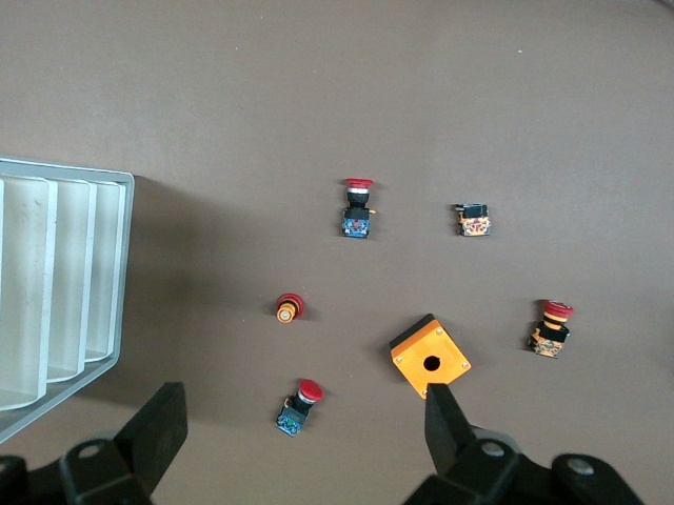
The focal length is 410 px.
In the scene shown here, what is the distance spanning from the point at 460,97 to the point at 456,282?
251mm

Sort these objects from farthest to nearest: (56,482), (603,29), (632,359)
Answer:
1. (632,359)
2. (603,29)
3. (56,482)

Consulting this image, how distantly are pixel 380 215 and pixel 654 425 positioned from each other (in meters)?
0.51

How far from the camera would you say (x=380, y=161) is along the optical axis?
21.86 inches

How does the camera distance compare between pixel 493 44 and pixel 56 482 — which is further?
pixel 493 44

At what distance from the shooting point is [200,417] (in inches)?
24.49

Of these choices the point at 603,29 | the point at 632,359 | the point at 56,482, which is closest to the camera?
the point at 56,482

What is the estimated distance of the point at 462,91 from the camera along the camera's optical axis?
53.8cm

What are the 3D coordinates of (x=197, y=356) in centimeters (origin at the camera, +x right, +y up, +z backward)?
(-21.3, -14.8, -60.7)

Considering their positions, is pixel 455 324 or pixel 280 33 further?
pixel 455 324

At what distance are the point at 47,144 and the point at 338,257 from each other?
43.8 centimetres

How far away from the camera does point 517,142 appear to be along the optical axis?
0.55 metres

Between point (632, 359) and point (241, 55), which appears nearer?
point (241, 55)

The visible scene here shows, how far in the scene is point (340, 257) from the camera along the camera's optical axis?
0.58m

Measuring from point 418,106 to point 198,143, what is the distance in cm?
30.4

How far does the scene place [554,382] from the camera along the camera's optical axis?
594 mm

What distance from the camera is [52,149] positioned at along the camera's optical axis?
1.866 feet

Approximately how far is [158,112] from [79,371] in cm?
36.1

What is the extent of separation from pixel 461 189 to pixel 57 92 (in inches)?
22.51

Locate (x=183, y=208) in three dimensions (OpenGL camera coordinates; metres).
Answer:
(-0.221, 0.068, -0.575)

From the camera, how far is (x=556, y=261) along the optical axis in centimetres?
56.8

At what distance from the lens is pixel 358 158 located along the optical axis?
1.823ft

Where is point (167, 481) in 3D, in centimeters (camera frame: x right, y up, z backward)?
(-27.3, -35.6, -64.1)
